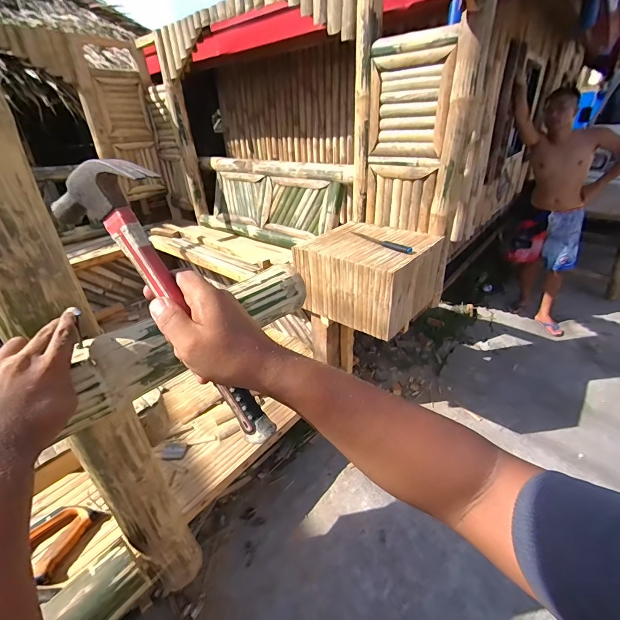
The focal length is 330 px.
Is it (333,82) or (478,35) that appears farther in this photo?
(333,82)

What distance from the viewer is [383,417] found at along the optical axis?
0.290 m

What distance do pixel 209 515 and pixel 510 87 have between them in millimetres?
2574

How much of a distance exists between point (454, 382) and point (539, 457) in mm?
763

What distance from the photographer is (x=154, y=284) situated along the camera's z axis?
0.284 meters

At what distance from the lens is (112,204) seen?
0.265 m

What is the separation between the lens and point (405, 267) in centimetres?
123.3

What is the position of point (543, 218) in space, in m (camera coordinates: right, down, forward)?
(1.548, -0.609, 2.195)

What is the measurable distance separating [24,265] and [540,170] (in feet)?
8.647

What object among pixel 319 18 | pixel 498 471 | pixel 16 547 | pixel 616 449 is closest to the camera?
pixel 16 547

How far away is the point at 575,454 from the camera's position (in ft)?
5.088

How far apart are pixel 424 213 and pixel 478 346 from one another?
140.7 cm

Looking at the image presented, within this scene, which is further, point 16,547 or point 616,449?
point 616,449

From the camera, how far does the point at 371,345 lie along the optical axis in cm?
247.7

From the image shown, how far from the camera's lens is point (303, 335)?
6.586 feet

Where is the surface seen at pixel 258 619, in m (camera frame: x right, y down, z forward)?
(-0.174, 1.037, 1.111)

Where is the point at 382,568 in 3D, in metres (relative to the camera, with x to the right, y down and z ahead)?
(0.270, 0.957, 1.225)

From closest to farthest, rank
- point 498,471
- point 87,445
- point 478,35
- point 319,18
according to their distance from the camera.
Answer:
point 498,471 < point 87,445 < point 478,35 < point 319,18

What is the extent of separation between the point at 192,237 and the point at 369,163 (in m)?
1.458

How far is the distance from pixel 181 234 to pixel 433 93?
74.07 inches

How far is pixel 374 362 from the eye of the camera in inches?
95.22

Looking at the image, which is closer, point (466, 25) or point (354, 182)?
point (466, 25)

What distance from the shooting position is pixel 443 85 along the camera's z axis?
46.40 inches
